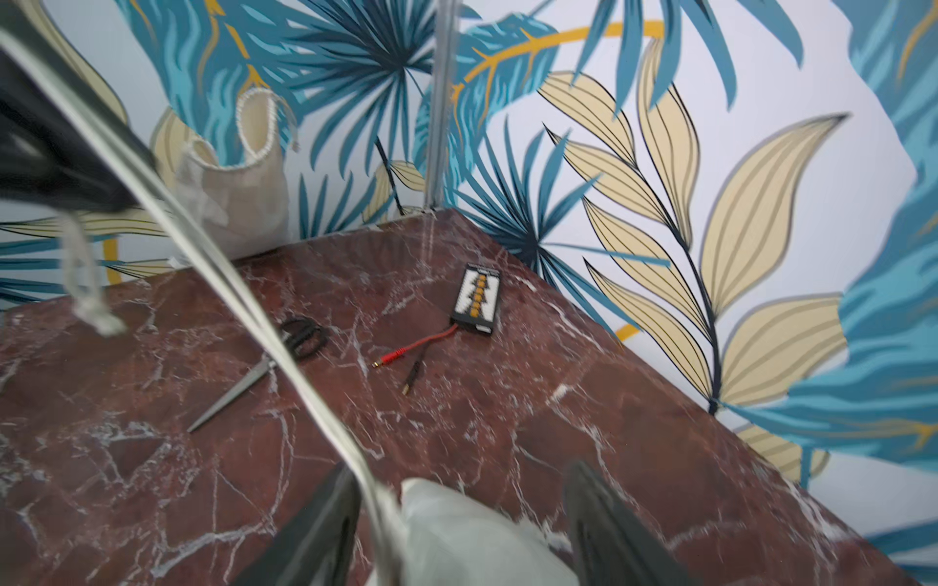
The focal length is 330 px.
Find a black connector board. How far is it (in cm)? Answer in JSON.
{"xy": [477, 300], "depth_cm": 53.0}
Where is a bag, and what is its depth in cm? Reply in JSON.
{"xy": [236, 198], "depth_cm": 37.0}
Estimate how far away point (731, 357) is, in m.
0.429
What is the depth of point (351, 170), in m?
0.670
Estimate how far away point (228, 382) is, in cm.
38.6
